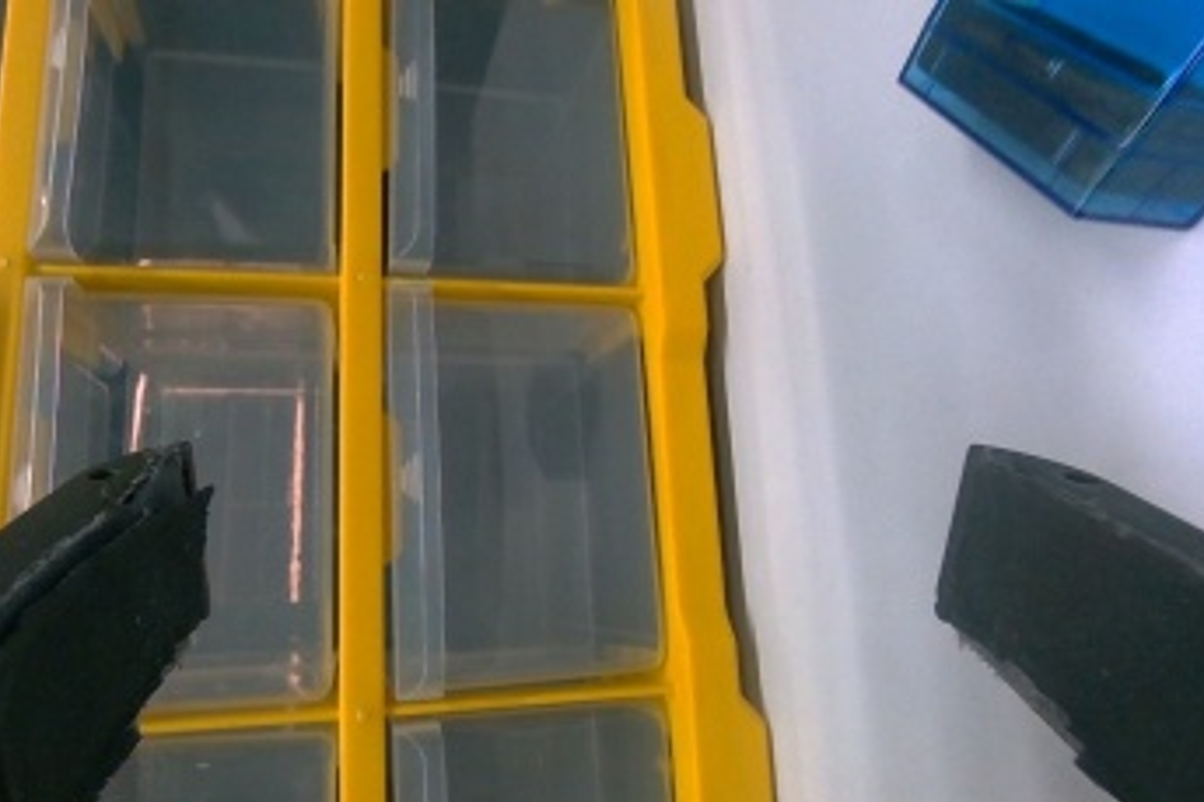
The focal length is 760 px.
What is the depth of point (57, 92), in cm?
20.9
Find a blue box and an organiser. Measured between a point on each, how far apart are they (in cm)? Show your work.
Blue box: pixel (1093, 85), depth ≈ 10.3 cm
Organiser: pixel (523, 569), depth ≈ 22.0 cm
Difference across the image ≈ 11.6 cm
Depth difference = 22.0 - 10.3 = 11.7 cm
Distance = √(difference across the image² + depth difference²) = √(11.6² + 11.7²) = 16.5 cm
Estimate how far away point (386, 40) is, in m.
0.238
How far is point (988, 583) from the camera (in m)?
0.079
